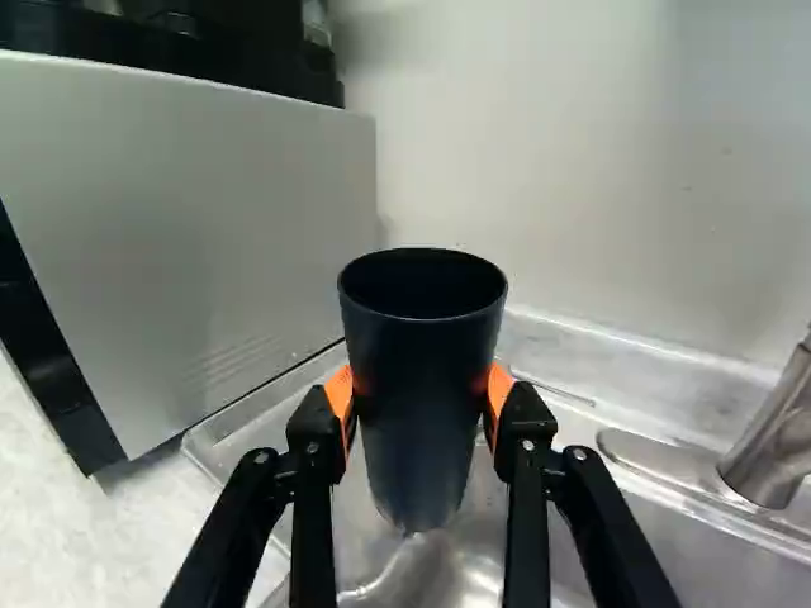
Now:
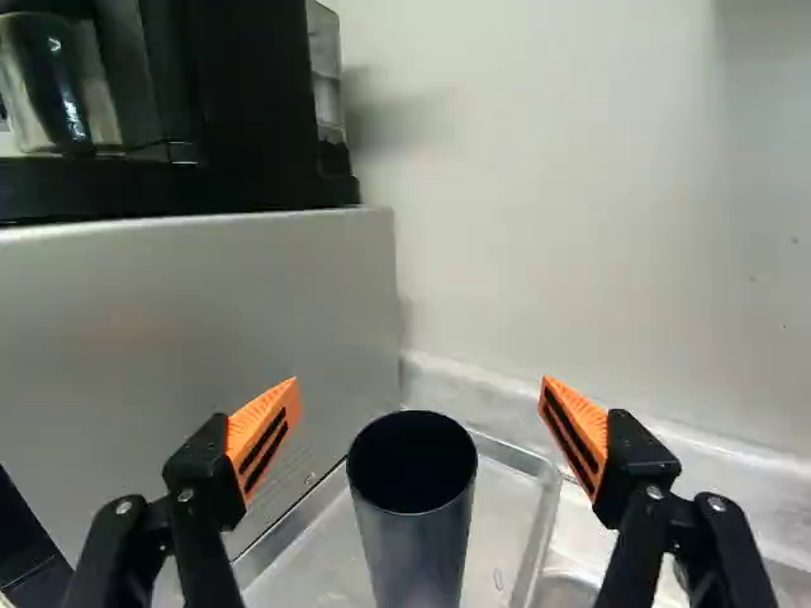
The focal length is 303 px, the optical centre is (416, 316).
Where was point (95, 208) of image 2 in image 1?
[108, 57]
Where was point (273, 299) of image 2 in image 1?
[259, 174]
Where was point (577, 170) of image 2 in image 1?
[545, 84]
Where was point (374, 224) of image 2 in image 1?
[357, 129]
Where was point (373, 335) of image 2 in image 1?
[352, 238]
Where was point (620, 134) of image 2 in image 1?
[584, 49]
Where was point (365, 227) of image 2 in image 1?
[348, 129]
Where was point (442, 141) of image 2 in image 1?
[426, 55]
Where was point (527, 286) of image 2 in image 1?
[496, 202]
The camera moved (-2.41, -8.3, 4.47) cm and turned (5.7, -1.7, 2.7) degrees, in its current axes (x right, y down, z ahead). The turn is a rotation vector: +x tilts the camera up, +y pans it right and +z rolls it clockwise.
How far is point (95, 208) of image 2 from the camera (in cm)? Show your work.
In image 1: (108, 57)
Lens distortion: too large to triangulate
Depth: about 17.3 cm
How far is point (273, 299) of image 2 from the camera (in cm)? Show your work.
In image 1: (259, 174)
Lens distortion: small
With the camera's turn undone = (259, 174) rotated by (-5.7, 1.7, -2.7) degrees = (271, 218)
Parallax in y = 218 - 299 = -81 px
Pixels from centre = 218 - 316 = -98 px
Depth = (focal length * move down - pixels from centre * move ahead) / parallax = (303 * (-8.3) - (-98) * 4.47) / (-81) = (-2514.9 - (-438.06)) / (-81) = -2076.84 / (-81) = 25.6 cm
